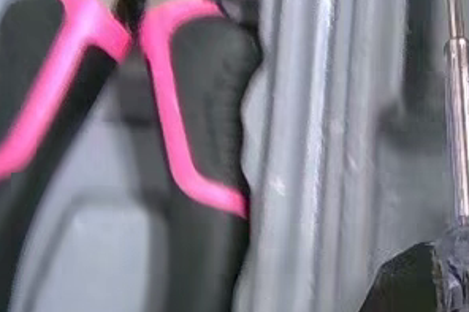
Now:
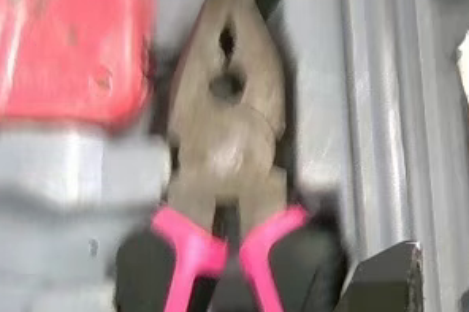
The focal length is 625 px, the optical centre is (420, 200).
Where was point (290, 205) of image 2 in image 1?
out of view
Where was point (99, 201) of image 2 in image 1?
out of view
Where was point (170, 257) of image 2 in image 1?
[57, 22]
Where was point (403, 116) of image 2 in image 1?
out of view
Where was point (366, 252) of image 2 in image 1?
[281, 53]
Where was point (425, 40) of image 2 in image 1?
out of view
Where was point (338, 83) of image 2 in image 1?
out of view
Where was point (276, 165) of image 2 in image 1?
out of view
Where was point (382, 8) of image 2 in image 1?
out of view
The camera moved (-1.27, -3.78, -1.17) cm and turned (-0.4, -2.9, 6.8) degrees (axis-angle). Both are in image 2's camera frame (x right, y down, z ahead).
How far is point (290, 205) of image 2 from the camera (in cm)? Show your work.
Match in image 1: out of view, so can't triangulate
Depth by eye ≈ 13.9 cm
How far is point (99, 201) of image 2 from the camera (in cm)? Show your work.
Match in image 1: out of view, so can't triangulate
Depth by eye ≈ 13.8 cm
